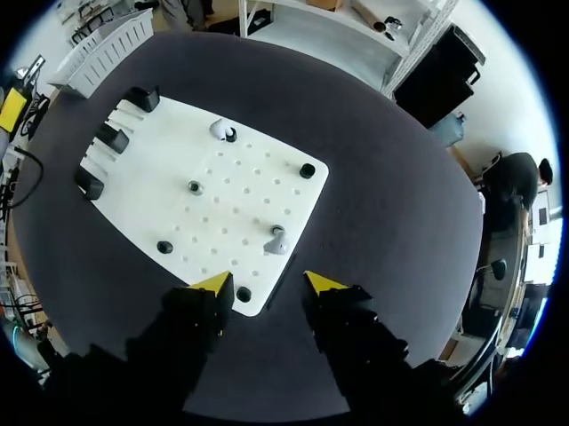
estimated depth of the spot at pixel (304,255): 16.6 cm
the spot at pixel (347,222) observed depth: 17.5 cm
the spot at pixel (354,88) compared to the spot at pixel (129,98), nearer: the spot at pixel (129,98)
the spot at pixel (367,121) z-depth: 20.2 cm
distance camera to the spot at pixel (359,169): 18.7 cm
Euclidean distance the spot at pixel (347,222) to the spot at pixel (129,98): 30.0 cm
estimated depth of the spot at pixel (253,107): 19.0 cm
